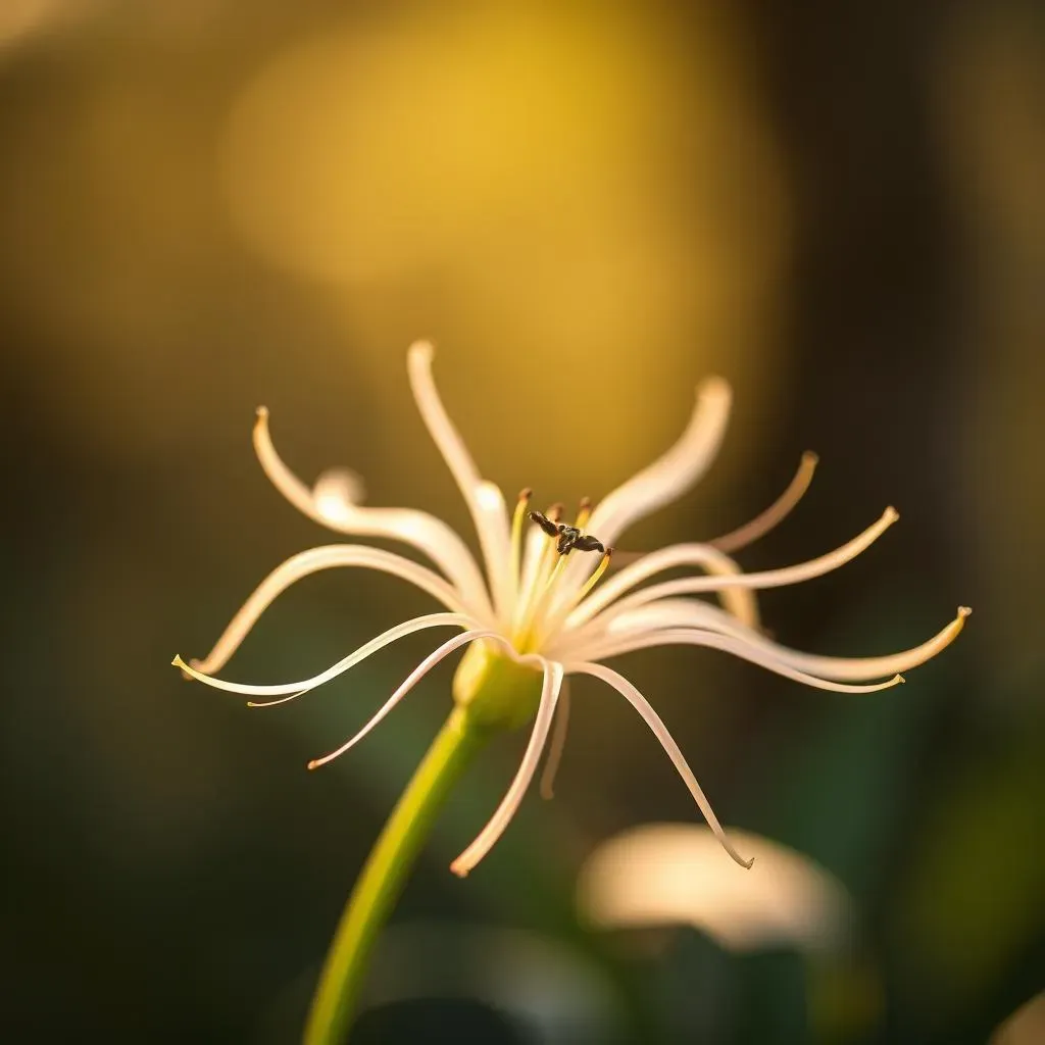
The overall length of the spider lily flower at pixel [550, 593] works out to 0.09m.
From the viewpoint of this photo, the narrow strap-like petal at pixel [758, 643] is 0.18m away.
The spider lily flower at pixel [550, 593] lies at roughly 0.18m from the camera.
